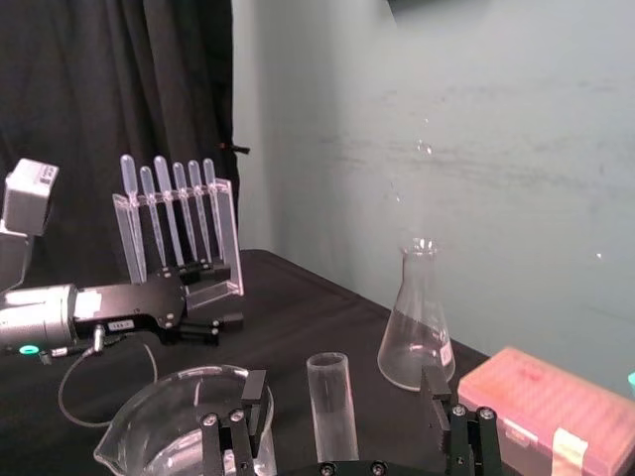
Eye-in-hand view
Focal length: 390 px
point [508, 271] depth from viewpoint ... 71.7 centimetres
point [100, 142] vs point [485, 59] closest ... Point [485, 59]
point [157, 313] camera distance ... 37.0 centimetres
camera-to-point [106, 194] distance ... 110.8 centimetres
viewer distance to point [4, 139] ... 99.6 centimetres
